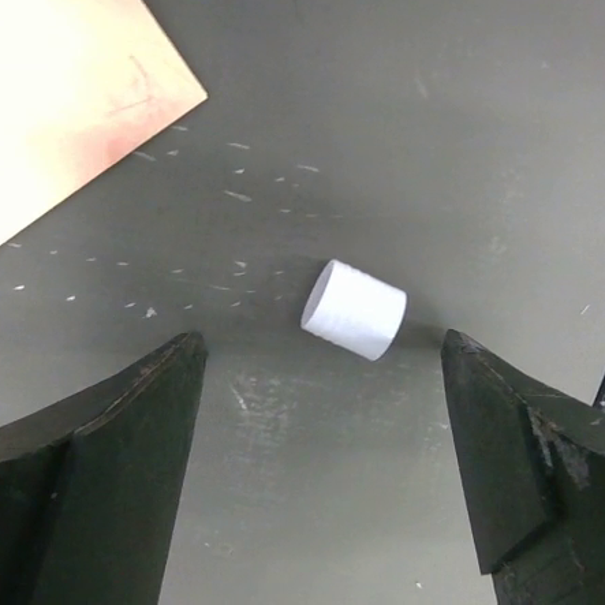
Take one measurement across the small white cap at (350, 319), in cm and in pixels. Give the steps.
True size: about 1.9 cm
Edge pixels: (339, 344), (371, 276)
Apparent size = sqrt((371 - 339)^2 + (344 - 276)^2) = 75 px
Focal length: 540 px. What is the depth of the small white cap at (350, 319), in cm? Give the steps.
Distance = focal length * true size / apparent size = 540 * 1.9 / 75 = 13.7 cm
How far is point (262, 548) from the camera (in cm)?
17.4
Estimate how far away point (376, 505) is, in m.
0.169
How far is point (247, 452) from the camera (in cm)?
16.3
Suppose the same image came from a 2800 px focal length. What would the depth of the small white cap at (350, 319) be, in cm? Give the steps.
Distance = focal length * true size / apparent size = 2800 * 1.9 / 75 = 70.9 cm
